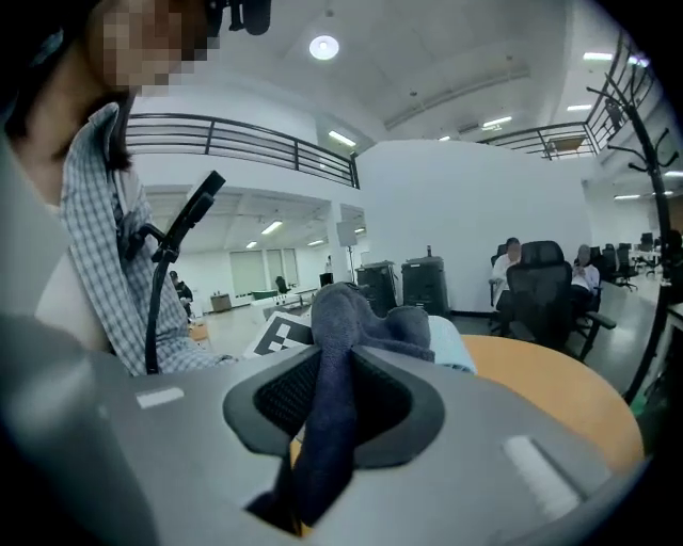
Quick sanity check: the spot at pixel (x=367, y=220) more than 6 m out from the camera?
Nope.

Quick sanity check: the spot at pixel (x=331, y=186) more than 5 m out from the camera?
Nope.

Quick sanity check: the spot at pixel (x=305, y=139) more than 6.6 m out from the camera?
Nope.

Quick sanity check: the spot at pixel (x=437, y=210) more than 1.2 m out from the camera?
Yep.

Quick sanity check: the spot at pixel (x=411, y=143) more than 3.9 m out from the camera?
Nope.

Quick sanity check: the spot at pixel (x=459, y=307) more than 5 m out from the camera?
Nope.

How far do you reckon the spot at pixel (x=331, y=186) is from the spot at pixel (x=305, y=139)?
1.23 m.

